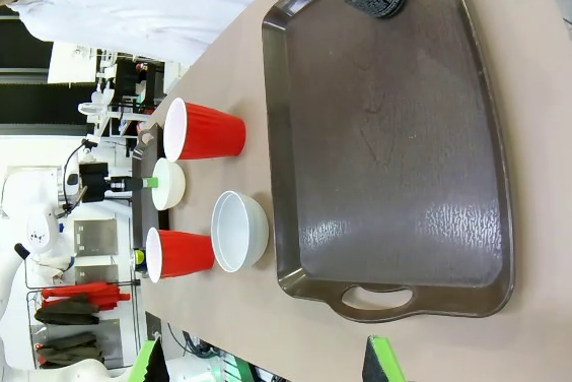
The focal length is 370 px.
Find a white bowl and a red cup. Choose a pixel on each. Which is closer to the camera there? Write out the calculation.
White bowl: pixel (167, 195), depth ~ 75.8 cm
Red cup: pixel (199, 133), depth ~ 49.9 cm
Depths: 49.9 < 75.8
Answer: red cup
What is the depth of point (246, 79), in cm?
54.0
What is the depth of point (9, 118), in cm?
339.0
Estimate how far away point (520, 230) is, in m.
0.221
